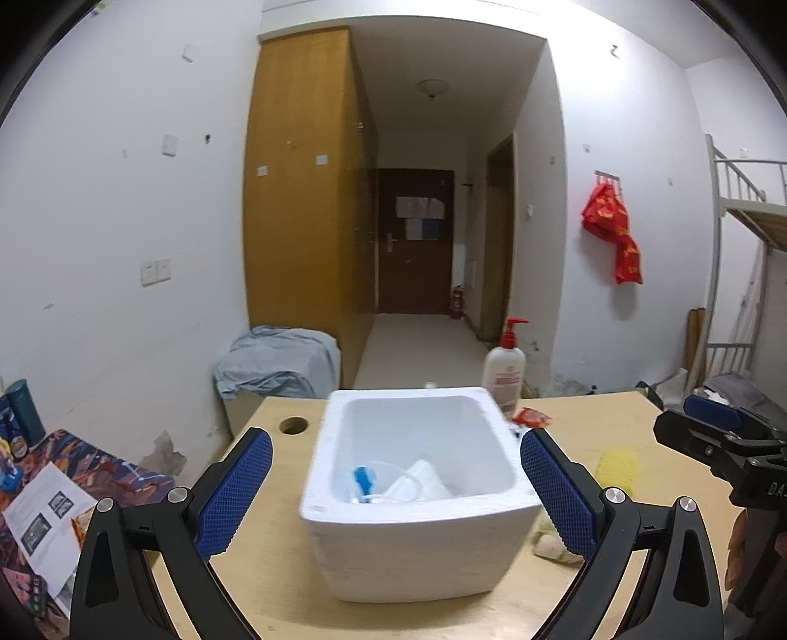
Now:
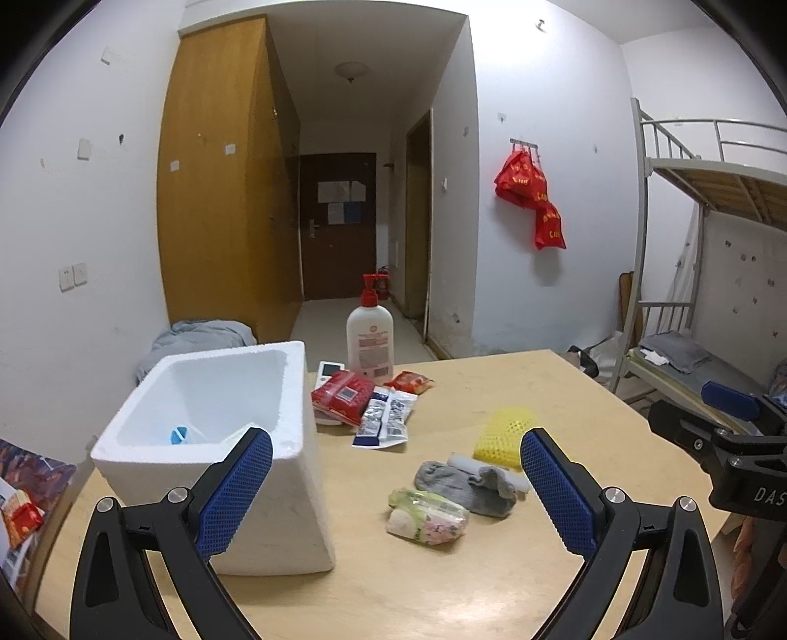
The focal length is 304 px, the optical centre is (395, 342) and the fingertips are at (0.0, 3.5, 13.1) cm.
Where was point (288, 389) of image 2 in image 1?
[505, 440]
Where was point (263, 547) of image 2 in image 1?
[461, 575]
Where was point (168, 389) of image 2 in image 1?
[346, 428]
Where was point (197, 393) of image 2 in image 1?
[372, 431]
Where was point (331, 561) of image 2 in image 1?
[498, 582]
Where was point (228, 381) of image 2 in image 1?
[408, 421]
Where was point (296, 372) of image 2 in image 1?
[500, 423]
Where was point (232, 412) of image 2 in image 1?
[405, 449]
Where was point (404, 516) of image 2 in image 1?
[553, 541]
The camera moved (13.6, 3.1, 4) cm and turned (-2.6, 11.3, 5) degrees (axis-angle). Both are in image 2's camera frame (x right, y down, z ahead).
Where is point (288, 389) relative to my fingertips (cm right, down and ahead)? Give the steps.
Match in image 1: (505, 440)
Lens distortion: too large to triangulate
Depth by eye ≈ 22.6 cm
Right of the camera ≈ -8.3 cm
Down from the camera ≈ 3.6 cm
Offset = (right, down, depth) - fingertips = (-8.3, 3.6, 22.6) - (0.0, 3.5, 13.1) = (-8.3, 0.1, 9.5) cm
Between the fingers? no
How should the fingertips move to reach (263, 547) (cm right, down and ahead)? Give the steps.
Match in image 1: (461, 575)
Lens distortion: too large to triangulate
Depth by eye ≈ 18.5 cm
Right of the camera ≈ -10.5 cm
Down from the camera ≈ 16.3 cm
Offset = (right, down, depth) - fingertips = (-10.5, 16.3, 18.5) - (0.0, 3.5, 13.1) = (-10.5, 12.8, 5.4) cm
Between the fingers? no
